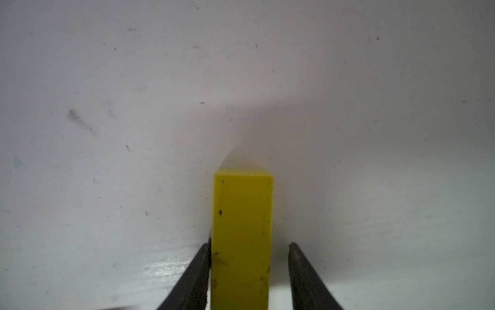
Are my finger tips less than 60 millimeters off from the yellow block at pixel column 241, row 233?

yes

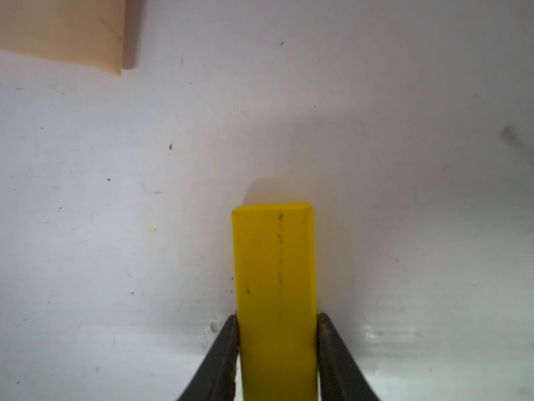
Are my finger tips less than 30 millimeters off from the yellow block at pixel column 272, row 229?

no

